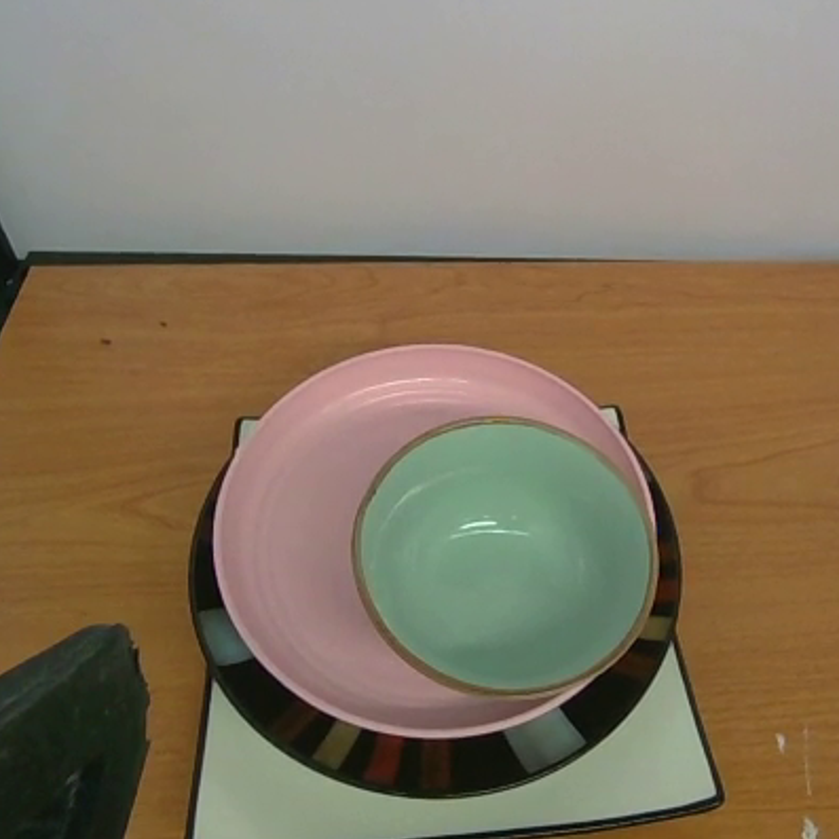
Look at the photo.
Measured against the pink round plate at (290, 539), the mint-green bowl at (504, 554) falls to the right in the image.
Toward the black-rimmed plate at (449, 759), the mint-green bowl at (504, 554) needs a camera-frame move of 0.02 m to the left, 0.07 m down and 0.04 m back.
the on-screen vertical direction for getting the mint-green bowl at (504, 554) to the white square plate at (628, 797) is down
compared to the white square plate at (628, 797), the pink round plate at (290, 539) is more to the left in this shot.
